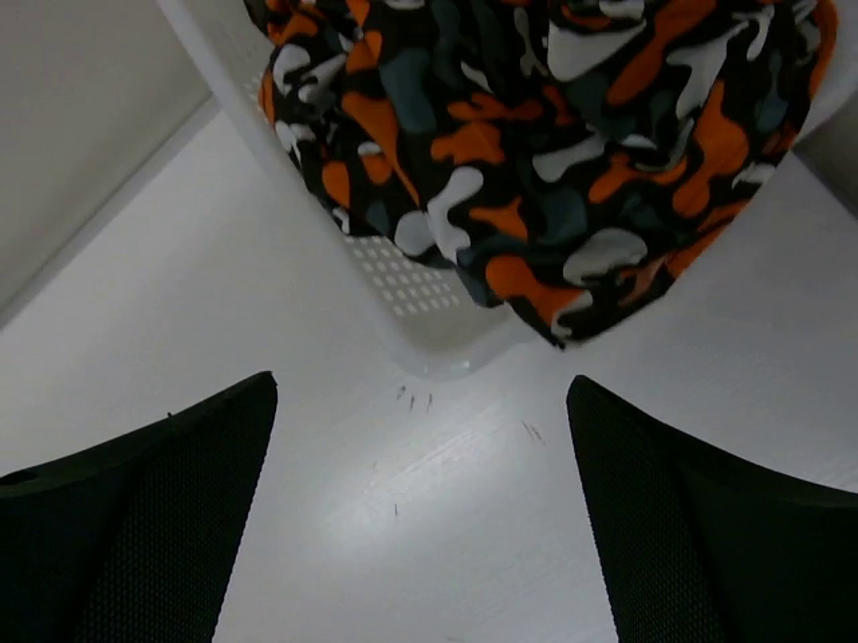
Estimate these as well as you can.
**Estimate how much forward motion is left before the fingertips draw even with the fabric seen at 558,150. Use cm.**
The fabric seen at 558,150: 13.3cm.

**Would a move to the left bring the gripper in line with the fabric seen at 558,150? Write 1 for yes and 0 for no.**
0

